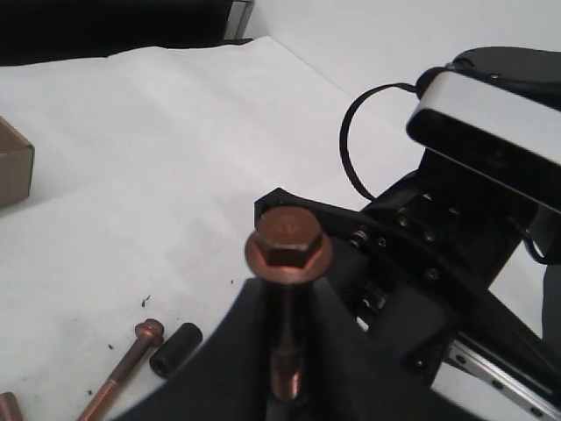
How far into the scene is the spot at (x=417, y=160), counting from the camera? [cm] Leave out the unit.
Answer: 68.5
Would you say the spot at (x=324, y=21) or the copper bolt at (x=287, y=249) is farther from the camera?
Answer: spot at (x=324, y=21)
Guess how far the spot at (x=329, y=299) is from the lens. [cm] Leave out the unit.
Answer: 10.0
